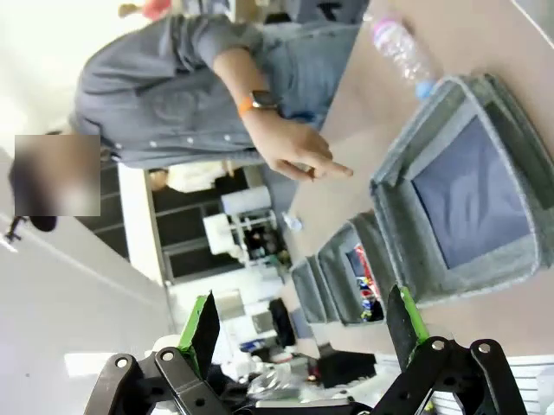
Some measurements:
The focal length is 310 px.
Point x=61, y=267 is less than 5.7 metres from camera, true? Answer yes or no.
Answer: Yes.
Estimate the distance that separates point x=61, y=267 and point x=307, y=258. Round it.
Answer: I'd say 2.51 metres.
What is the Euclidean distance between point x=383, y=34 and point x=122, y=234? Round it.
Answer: approx 6.94 metres
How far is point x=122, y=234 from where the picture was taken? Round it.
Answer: That's 6.36 metres.
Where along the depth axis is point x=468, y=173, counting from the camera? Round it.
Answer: 0.36 metres.
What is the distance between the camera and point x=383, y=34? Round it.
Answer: 0.38 metres, roughly.
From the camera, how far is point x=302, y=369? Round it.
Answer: Roughly 2.28 metres from the viewpoint.
